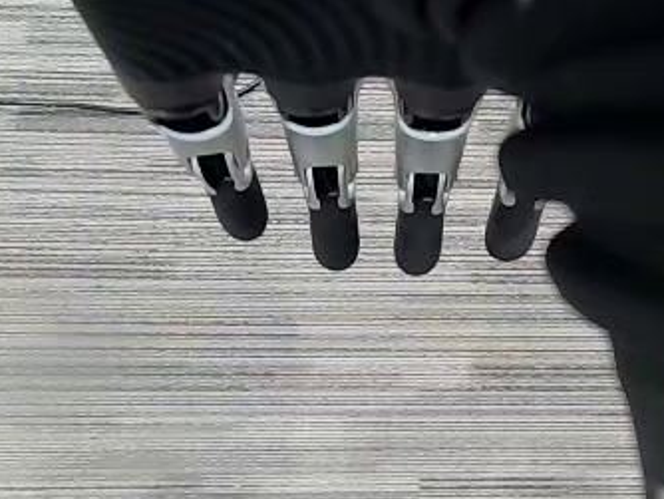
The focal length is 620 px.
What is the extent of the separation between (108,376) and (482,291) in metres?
0.384

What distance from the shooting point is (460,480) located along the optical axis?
1.843ft

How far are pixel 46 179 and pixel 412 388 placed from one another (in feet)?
1.460

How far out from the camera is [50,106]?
755mm

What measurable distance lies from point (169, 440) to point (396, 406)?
221 millimetres

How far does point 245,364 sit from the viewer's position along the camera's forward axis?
615 millimetres

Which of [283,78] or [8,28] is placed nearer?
[283,78]

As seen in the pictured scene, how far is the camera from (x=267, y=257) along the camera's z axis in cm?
66.4

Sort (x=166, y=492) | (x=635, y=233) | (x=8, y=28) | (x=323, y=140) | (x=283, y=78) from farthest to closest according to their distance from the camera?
(x=8, y=28), (x=166, y=492), (x=323, y=140), (x=283, y=78), (x=635, y=233)

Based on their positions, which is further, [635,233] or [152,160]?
[152,160]

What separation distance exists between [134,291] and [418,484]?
0.346 metres

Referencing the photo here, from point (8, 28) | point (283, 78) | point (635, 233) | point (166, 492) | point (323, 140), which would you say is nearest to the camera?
point (635, 233)

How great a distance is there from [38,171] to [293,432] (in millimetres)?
392

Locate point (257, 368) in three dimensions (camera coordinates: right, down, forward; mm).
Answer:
(-75, 120, 614)

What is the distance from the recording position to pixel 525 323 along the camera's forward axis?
2.048ft

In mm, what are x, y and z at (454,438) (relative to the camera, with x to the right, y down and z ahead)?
(118, 185, 578)

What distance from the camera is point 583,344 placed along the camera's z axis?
618mm

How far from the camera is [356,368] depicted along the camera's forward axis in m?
0.611

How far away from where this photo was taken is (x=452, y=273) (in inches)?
25.46

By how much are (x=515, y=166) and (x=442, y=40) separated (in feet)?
0.058

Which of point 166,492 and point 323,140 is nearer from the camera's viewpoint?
point 323,140

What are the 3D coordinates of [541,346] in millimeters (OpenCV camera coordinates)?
(215, 100, 614)

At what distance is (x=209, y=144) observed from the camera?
15.1cm
